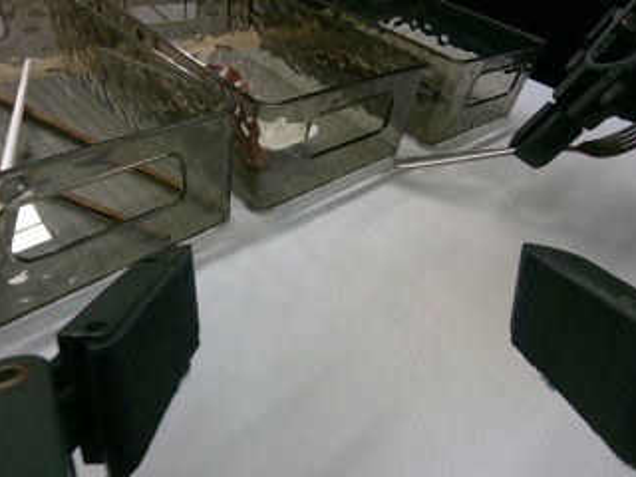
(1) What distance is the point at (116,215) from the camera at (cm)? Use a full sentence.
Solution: In this image, the depth of the point at (116,215) is roughly 25.2cm.
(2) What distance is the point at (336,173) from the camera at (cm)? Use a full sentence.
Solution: The point at (336,173) has a depth from the camera of 31.3cm.
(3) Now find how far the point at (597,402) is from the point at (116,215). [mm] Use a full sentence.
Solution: The vector from the point at (116,215) to the point at (597,402) has a length of 247mm.
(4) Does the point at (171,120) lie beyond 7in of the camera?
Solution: yep
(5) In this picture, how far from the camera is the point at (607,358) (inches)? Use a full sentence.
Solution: The point at (607,358) has a depth from the camera of 2.8in.
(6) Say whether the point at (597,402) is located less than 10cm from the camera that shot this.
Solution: yep
